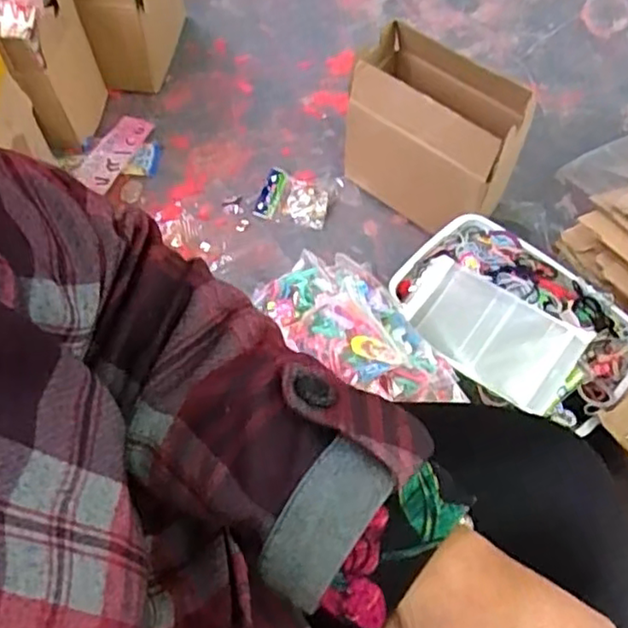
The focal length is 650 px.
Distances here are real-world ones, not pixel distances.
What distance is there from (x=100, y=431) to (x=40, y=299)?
0.177 feet

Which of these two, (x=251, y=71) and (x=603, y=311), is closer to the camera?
(x=603, y=311)

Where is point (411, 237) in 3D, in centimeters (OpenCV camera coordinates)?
(14.7, -11.5, 97.9)

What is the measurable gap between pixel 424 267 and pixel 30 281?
636 mm

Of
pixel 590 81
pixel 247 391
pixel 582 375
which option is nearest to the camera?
pixel 247 391

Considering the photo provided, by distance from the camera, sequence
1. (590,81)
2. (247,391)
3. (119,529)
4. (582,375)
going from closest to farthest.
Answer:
(119,529), (247,391), (582,375), (590,81)

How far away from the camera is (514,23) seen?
1.210m

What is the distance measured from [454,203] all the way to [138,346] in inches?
28.24

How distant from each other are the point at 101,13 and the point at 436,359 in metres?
0.770

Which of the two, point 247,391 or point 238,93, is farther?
point 238,93

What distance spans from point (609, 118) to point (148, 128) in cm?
78.6

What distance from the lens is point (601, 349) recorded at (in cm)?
78.4

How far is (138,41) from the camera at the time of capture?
1104 mm

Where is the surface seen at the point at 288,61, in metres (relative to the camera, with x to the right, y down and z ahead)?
(-0.045, -0.454, 1.168)

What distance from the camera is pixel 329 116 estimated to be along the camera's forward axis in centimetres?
109.4

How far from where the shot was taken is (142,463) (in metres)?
0.295

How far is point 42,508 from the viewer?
21.2 centimetres

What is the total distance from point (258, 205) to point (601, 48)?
707 millimetres

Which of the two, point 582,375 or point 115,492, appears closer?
point 115,492

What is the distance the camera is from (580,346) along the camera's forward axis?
0.736 meters

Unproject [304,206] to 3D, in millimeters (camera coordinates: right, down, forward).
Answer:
(-15, -165, 998)

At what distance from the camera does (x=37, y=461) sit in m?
0.210

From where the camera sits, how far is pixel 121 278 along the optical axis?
29.5 centimetres
